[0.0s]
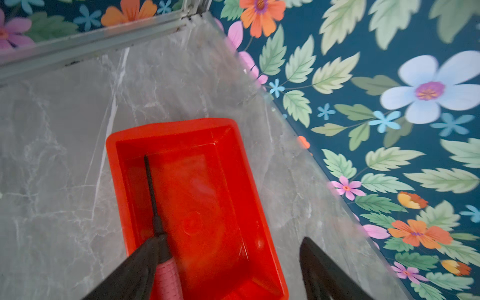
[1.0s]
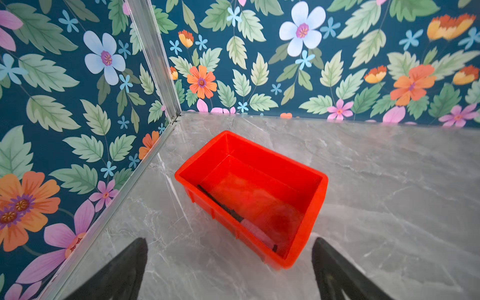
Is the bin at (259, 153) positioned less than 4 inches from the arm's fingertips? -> No
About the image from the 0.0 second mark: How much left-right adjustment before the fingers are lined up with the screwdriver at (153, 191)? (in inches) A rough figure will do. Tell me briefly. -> Approximately 4 inches left.
